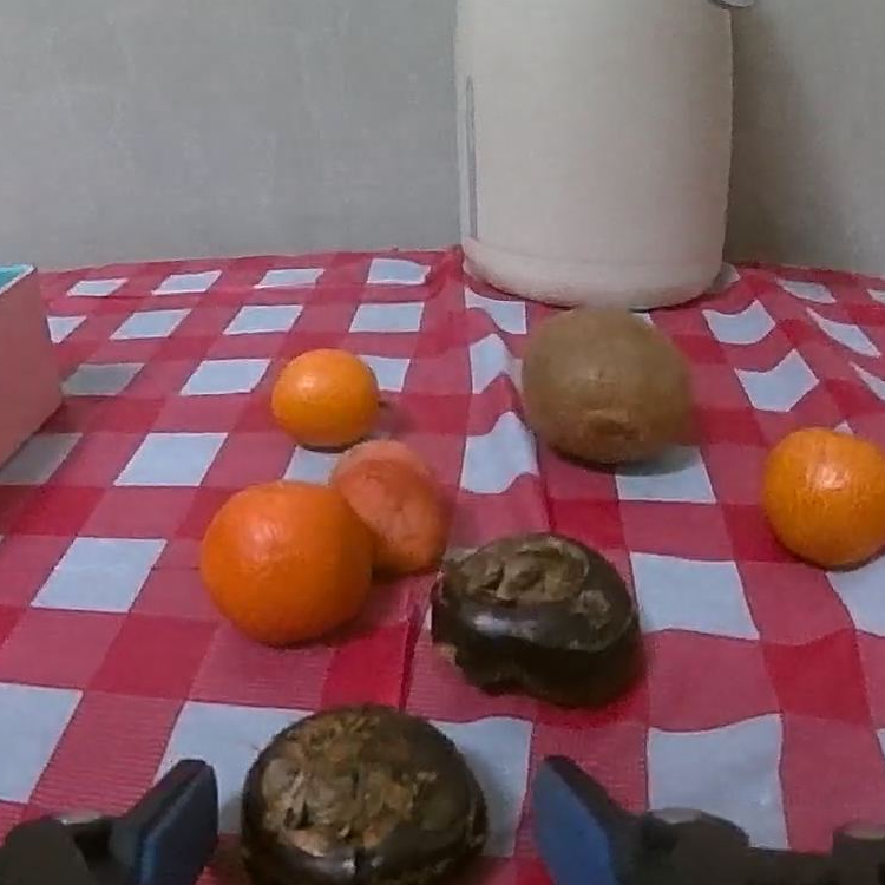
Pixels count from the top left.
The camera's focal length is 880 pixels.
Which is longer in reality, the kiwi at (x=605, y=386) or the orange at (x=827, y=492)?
The kiwi
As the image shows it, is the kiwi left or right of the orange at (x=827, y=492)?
Left
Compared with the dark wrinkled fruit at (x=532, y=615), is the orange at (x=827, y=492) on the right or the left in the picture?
Right
